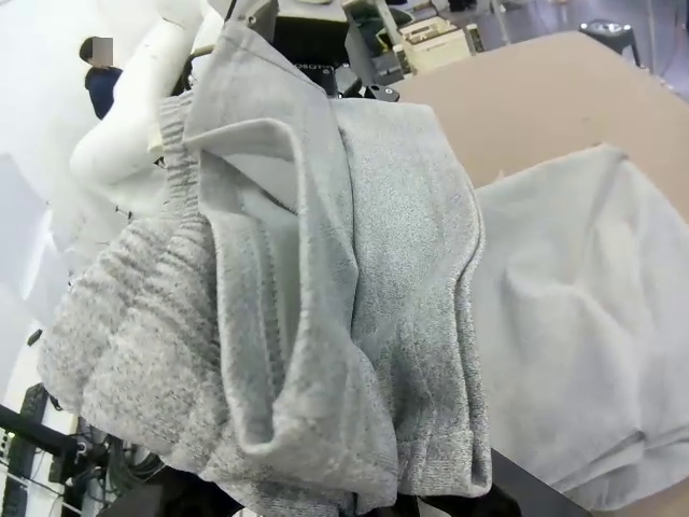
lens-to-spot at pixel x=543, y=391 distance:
256 mm
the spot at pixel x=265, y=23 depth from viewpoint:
220 mm
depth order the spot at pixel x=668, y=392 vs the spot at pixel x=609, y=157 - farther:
The spot at pixel x=609, y=157
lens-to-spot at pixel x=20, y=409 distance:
745 mm
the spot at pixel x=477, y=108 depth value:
525 mm
